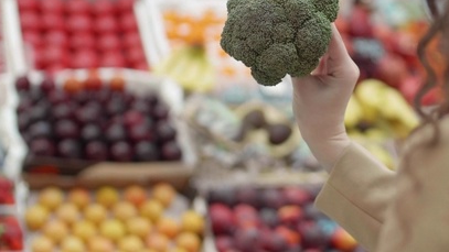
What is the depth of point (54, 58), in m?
3.83
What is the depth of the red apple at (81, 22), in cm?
404.7
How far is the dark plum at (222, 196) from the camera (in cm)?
324.6
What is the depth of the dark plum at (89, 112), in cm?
330.1
